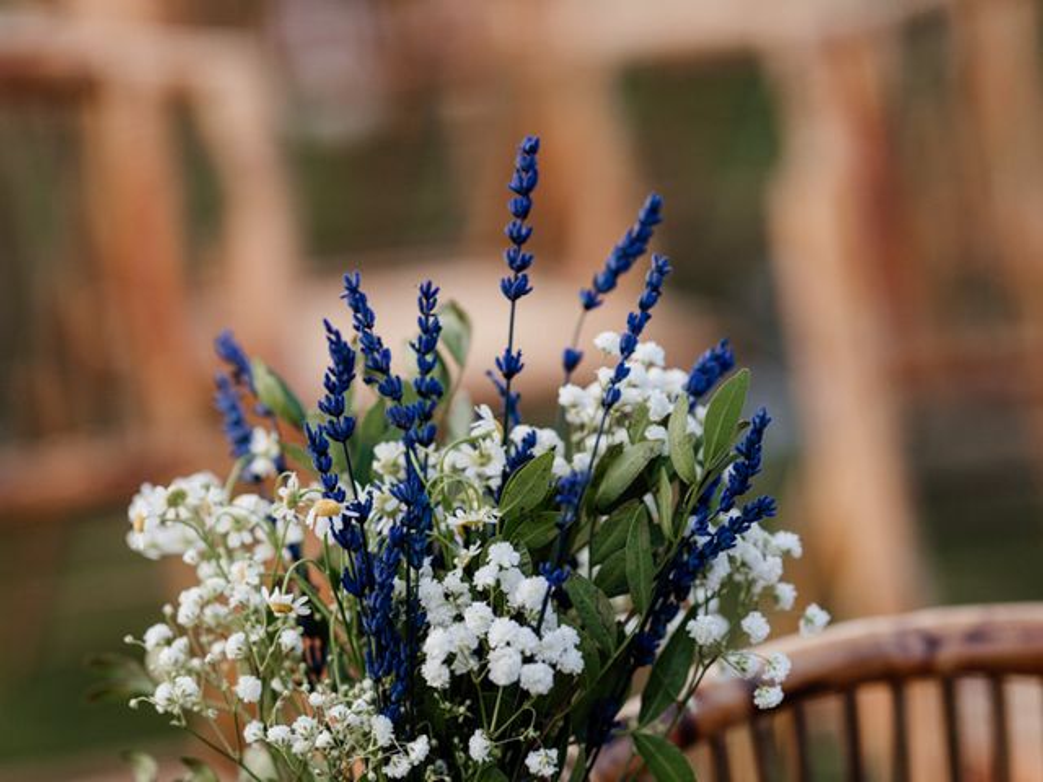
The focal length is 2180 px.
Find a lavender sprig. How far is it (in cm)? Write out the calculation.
Position in the image: (608, 399)
Edges: (536, 624), (664, 256)
Apparent span = √((664 - 536)² + (624 - 256)²) = 390 px
Actual span ≈ 13.4 cm
Depth = focal length · actual span / apparent span = 2180 · 13.4 / 390 = 74.9 cm
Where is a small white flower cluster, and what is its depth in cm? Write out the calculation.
Position in the image: (753, 624)
Edges: (726, 478), (755, 704)
Apparent span = √((755 - 726)² + (704 - 478)²) = 228 px
Actual span ≈ 8.0 cm
Depth = focal length · actual span / apparent span = 2180 · 8.0 / 228 = 76.5 cm
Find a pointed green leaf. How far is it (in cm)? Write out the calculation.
Position in the image: (667, 675)
Edges: (644, 724), (686, 618)
Apparent span = √((686 - 644)² + (724 - 618)²) = 114 px
Actual span ≈ 4.1 cm
Depth = focal length · actual span / apparent span = 2180 · 4.1 / 114 = 78.4 cm
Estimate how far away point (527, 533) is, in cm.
74.3
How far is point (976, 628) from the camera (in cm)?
96.2
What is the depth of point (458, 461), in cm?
76.1
